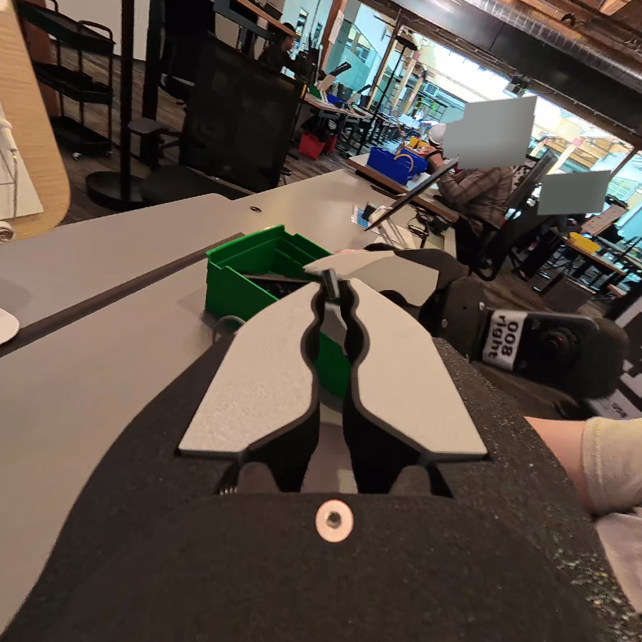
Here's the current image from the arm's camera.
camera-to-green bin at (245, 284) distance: 16.6 inches.
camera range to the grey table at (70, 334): 15.0 inches.
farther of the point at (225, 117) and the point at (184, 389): The point at (225, 117).
